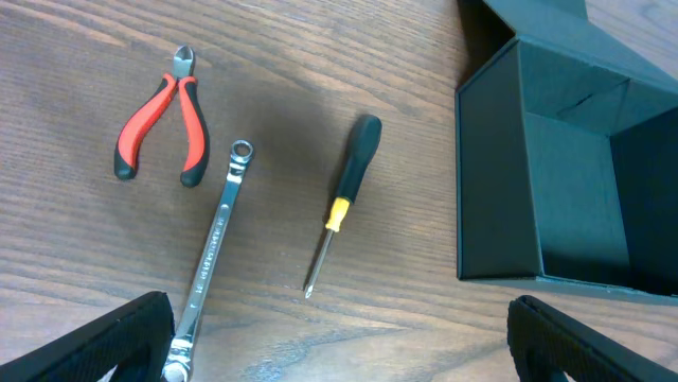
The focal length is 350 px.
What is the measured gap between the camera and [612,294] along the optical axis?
0.26 metres

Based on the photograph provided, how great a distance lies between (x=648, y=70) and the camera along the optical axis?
31.6 centimetres

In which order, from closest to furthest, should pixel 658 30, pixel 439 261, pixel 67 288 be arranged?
pixel 67 288 < pixel 439 261 < pixel 658 30

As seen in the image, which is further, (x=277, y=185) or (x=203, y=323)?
(x=277, y=185)

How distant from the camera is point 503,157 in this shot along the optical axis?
0.26 metres

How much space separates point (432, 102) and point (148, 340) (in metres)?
0.30

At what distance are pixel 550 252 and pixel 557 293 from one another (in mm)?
36

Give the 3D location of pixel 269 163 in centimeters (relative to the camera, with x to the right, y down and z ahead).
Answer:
(-5.4, -2.1, 26.0)

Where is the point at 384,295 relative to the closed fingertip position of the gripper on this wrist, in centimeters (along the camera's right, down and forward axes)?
(3.3, 4.4, 16.2)

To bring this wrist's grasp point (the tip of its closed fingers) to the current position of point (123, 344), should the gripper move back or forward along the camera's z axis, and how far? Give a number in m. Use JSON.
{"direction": "back", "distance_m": 0.021}

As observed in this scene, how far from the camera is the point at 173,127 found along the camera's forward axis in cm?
24.6

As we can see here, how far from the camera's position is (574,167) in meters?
0.35

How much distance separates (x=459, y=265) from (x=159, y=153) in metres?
0.24

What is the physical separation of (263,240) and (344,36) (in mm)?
199

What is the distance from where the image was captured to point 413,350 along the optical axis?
25.2 cm

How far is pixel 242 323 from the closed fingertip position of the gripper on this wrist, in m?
0.15

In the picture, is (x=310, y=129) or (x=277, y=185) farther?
(x=310, y=129)

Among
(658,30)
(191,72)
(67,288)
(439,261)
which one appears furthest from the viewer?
(658,30)

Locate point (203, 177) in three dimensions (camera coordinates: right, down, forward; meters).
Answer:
(-0.097, -0.010, 0.243)

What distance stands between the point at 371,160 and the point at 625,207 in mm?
274

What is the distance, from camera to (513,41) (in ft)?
0.87

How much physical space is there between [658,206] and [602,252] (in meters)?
0.06

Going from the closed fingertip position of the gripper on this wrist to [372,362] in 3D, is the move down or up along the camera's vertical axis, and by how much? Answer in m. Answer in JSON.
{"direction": "down", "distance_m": 0.086}

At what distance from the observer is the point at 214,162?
0.25 meters

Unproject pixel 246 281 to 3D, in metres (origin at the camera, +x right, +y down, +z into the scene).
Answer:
(-0.064, 0.061, 0.232)

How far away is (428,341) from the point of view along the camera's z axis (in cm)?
25.8

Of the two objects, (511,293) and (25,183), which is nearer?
(25,183)
